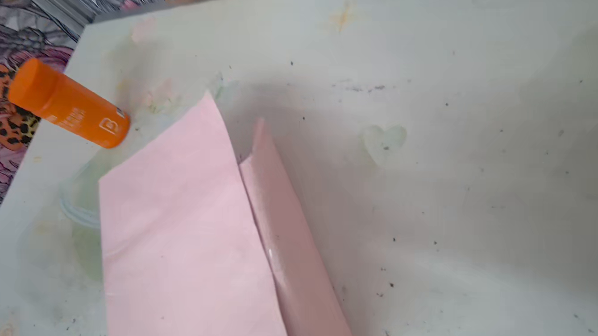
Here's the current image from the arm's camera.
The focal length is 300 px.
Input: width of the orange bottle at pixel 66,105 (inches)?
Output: roughly 2.0 in
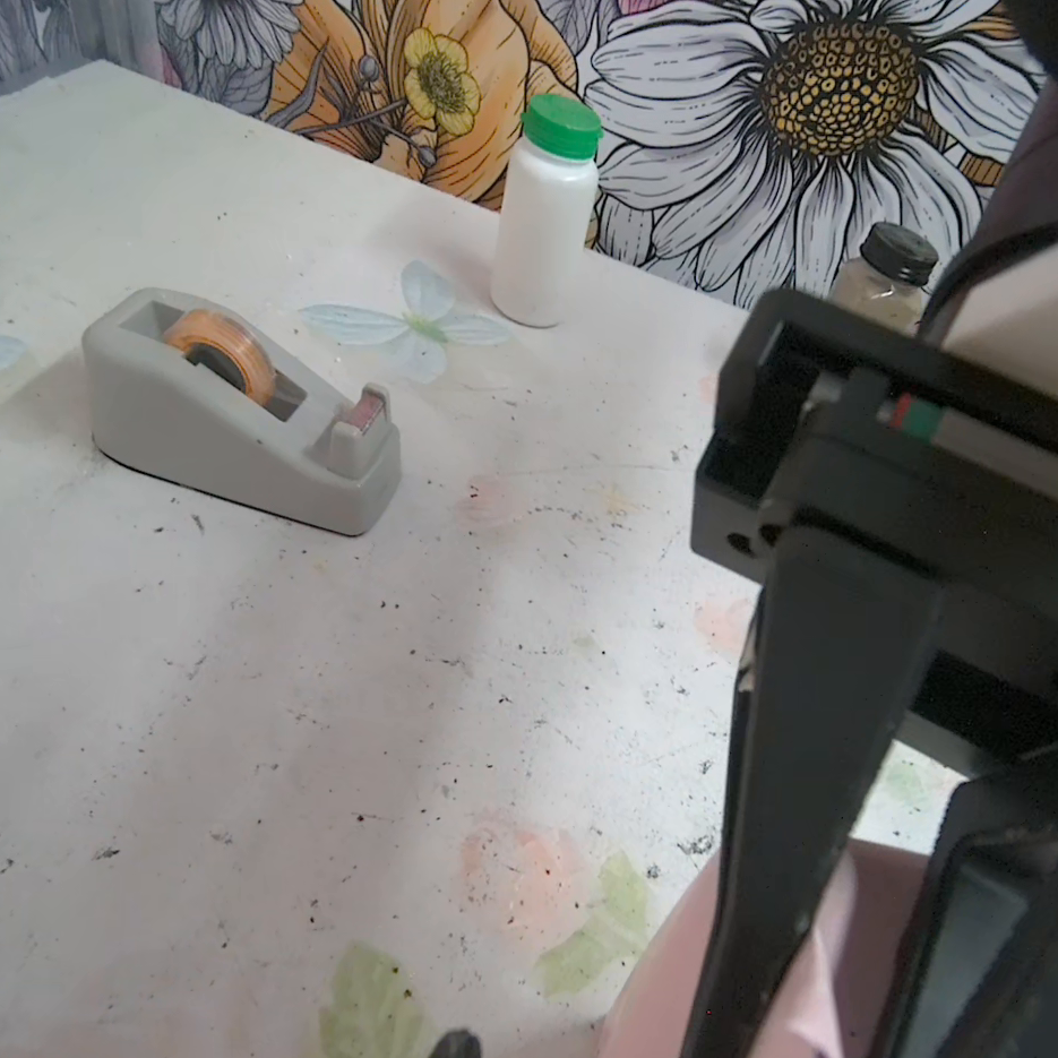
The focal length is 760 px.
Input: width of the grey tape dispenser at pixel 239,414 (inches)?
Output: roughly 2.5 in
